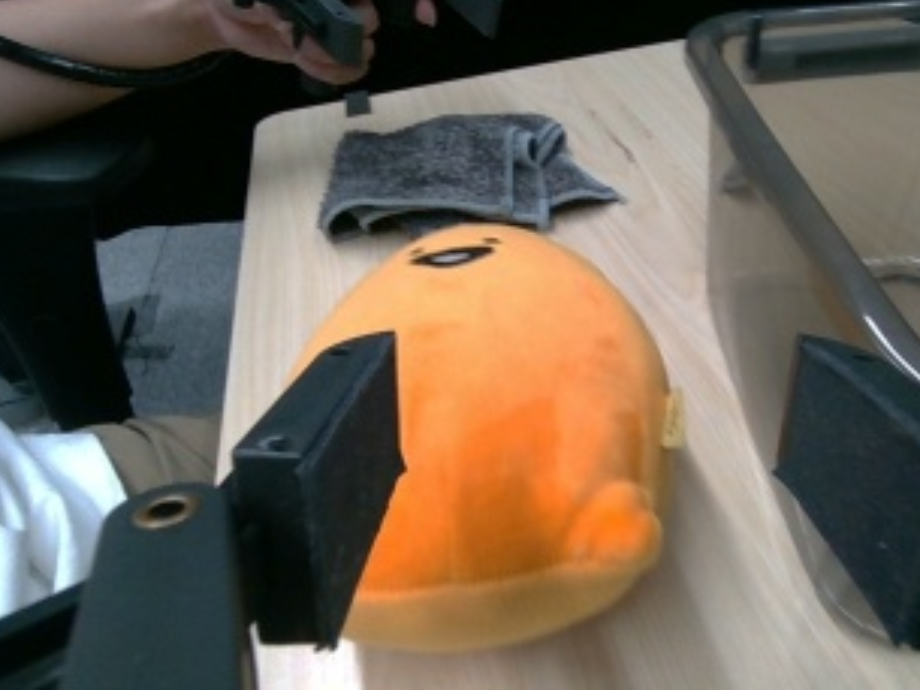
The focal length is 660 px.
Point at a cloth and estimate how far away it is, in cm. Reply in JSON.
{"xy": [444, 170], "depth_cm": 39.7}
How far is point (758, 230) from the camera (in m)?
0.223
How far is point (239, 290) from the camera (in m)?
0.377
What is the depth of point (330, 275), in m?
0.382
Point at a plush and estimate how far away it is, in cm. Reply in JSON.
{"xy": [517, 546], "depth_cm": 16.3}
